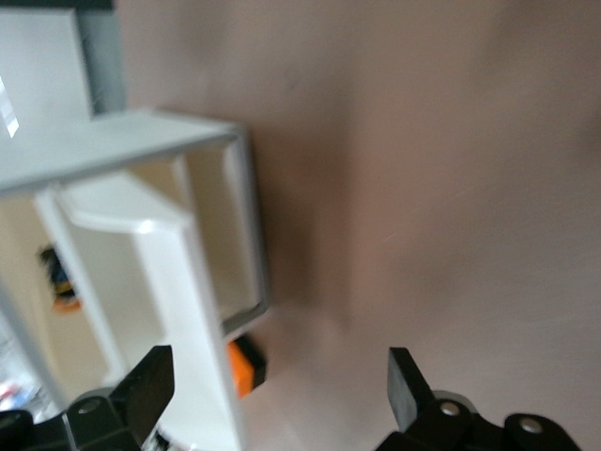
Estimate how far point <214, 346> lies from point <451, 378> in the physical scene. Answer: Somewhere around 21.7 cm.
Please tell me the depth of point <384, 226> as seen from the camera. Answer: I'd estimate 32.4 cm.
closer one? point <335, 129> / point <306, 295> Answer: Point <335, 129>, by the look of it.
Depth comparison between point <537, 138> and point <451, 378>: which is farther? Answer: Point <451, 378> is more distant.
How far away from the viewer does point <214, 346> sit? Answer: I'd say 34.1 cm.
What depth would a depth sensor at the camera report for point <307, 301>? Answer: 46.8 cm from the camera.
